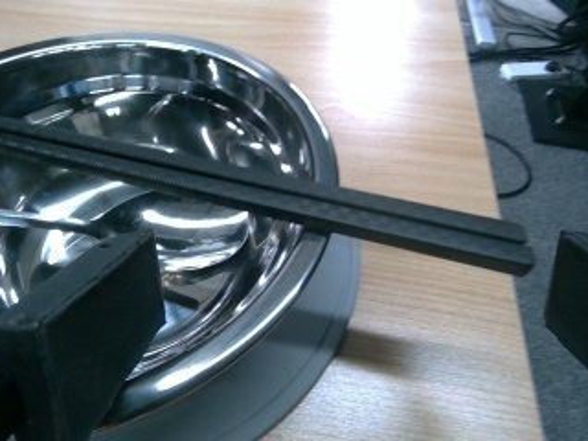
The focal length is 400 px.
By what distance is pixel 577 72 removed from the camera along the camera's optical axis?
4.196 feet

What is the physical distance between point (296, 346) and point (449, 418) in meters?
0.053

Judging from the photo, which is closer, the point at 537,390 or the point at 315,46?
the point at 315,46

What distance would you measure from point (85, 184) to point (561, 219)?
111.9cm

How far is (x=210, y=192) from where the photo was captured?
3.83 inches

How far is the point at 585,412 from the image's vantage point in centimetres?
71.7

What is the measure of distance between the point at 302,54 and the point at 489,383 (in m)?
0.199

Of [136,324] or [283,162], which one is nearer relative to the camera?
[136,324]

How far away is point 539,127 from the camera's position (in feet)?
3.790

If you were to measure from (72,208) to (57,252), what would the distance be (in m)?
0.020

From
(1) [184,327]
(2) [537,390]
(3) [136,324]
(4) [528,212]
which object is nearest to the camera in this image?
(3) [136,324]

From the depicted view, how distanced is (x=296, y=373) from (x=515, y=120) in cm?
131.9

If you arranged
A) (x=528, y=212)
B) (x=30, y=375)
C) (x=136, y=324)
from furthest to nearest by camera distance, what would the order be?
(x=528, y=212) → (x=136, y=324) → (x=30, y=375)

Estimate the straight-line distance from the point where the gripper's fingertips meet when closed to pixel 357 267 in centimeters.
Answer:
4.1

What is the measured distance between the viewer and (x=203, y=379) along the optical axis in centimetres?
8.2

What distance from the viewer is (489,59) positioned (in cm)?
139.1

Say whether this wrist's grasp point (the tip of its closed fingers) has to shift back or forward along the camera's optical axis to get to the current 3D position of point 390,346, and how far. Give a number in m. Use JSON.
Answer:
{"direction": "forward", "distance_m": 0.024}

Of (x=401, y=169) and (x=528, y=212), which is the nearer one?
(x=401, y=169)

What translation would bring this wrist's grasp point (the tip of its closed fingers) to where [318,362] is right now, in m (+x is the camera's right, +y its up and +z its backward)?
(-0.007, -0.040, -0.018)

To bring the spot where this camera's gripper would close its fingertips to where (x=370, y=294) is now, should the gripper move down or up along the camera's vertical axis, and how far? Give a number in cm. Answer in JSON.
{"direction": "down", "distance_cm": 2.1}

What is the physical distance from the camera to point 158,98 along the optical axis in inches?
6.22

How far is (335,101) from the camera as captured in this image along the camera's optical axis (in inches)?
8.41

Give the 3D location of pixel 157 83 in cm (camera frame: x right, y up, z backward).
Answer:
(-5.3, 5.3, -15.7)

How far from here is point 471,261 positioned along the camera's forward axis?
0.082 m

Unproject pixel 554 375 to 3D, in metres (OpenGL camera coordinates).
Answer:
(0.514, -0.307, -0.755)

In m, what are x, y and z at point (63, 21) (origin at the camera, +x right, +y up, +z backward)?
(-0.141, 0.122, -0.252)
